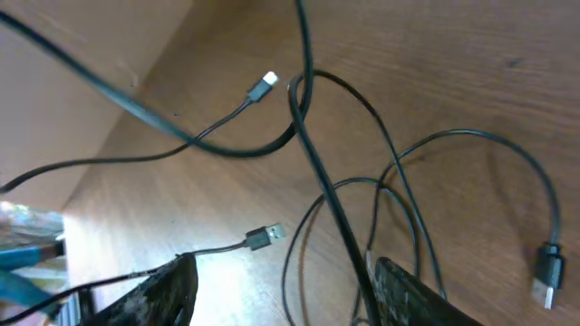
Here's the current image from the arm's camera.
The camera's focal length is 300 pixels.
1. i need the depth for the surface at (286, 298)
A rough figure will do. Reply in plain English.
26 cm, roughly.
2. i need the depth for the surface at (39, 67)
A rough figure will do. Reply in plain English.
60 cm, roughly.
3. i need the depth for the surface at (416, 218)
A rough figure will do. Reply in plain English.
22 cm, roughly.
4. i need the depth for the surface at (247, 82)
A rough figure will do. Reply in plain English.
44 cm, roughly.
